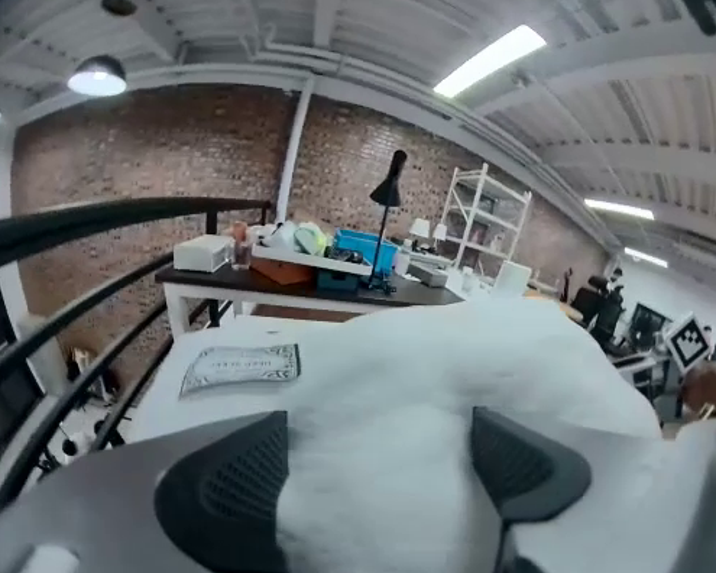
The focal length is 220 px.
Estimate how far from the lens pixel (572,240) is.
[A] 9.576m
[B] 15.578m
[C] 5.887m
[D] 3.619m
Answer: D
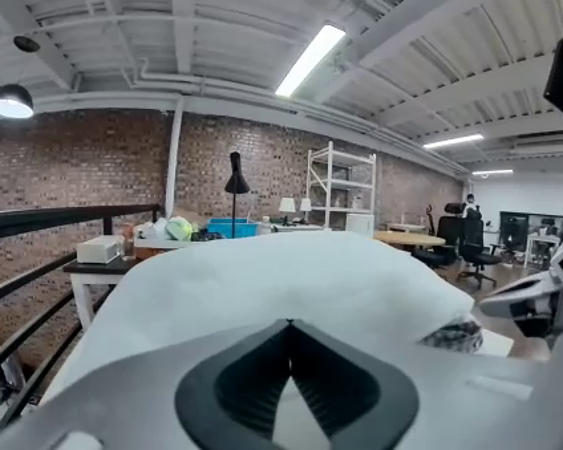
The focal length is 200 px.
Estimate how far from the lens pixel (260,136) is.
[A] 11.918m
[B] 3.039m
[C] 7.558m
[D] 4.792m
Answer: B
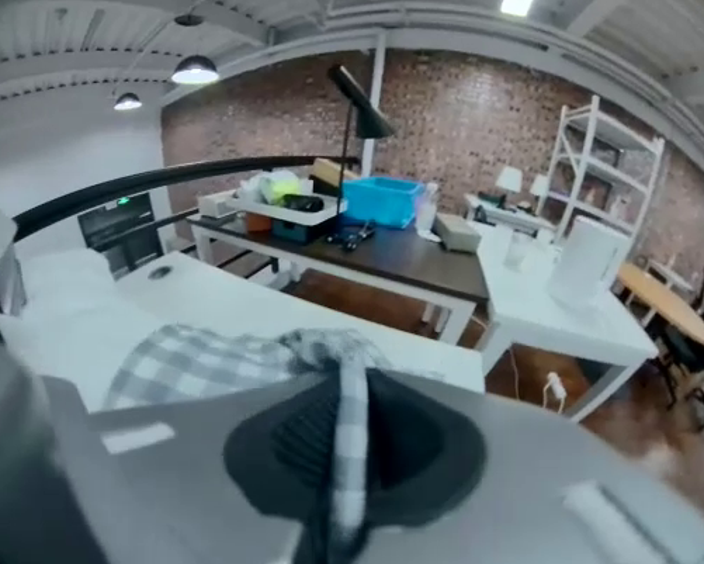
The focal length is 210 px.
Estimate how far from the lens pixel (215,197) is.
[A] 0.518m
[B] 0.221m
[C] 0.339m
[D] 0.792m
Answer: D
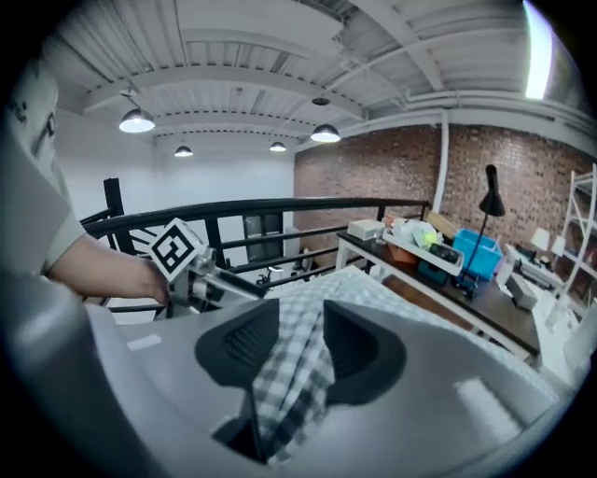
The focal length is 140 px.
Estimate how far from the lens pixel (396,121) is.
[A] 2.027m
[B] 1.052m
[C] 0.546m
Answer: A
